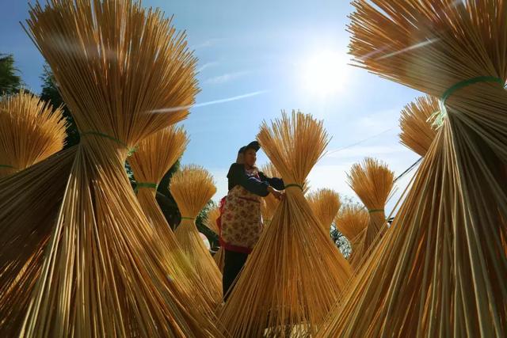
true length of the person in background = 4.6 ft
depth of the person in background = 11.5 ft
